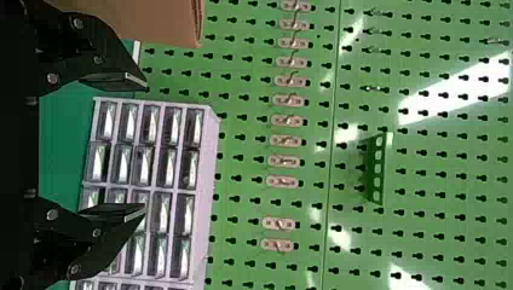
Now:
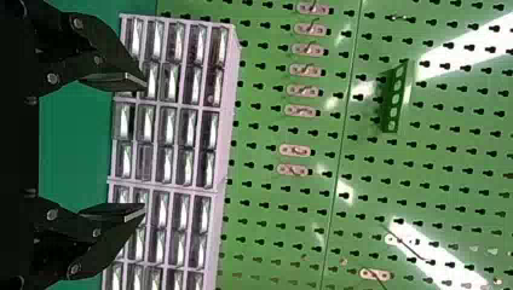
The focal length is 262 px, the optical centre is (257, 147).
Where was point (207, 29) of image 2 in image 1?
[182, 111]
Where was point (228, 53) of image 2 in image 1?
[203, 133]
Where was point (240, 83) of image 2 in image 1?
[219, 156]
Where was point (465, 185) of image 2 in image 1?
[459, 254]
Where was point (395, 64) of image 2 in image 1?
[374, 132]
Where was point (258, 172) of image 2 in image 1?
[240, 248]
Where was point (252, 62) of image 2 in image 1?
[231, 133]
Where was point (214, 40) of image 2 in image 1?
[189, 122]
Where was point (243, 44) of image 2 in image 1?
[222, 116]
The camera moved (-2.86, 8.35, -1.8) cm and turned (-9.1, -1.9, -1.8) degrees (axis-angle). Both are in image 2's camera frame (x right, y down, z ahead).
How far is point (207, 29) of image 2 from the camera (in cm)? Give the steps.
In image 1: (182, 111)
Lens distortion: small
With the camera's turn undone = (182, 111) rotated by (9.1, 1.9, 1.8) degrees = (191, 66)
Parallax in y = 66 - 29 = 37 px
Pixels from centre = 66 - 147 = -81 px
Depth = (focal length * move down - pixels from centre * move ahead) / parallax = (262 * 8.35 - (-81) * (-1.8)) / 37 = (2187.7 - 145.8) / 37 = 2041.9 / 37 = 55.2 cm
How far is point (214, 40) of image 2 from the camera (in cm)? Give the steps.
In image 1: (189, 122)
Lens distortion: small
With the camera's turn undone = (189, 122) rotated by (9.1, 1.9, 1.8) degrees = (198, 77)
Parallax in y = 77 - 40 = 37 px
Pixels from centre = 77 - 147 = -70 px
Depth = (focal length * move down - pixels from centre * move ahead) / parallax = (262 * 8.35 - (-70) * (-1.8)) / 37 = (2187.7 - 126) / 37 = 2061.7 / 37 = 55.7 cm
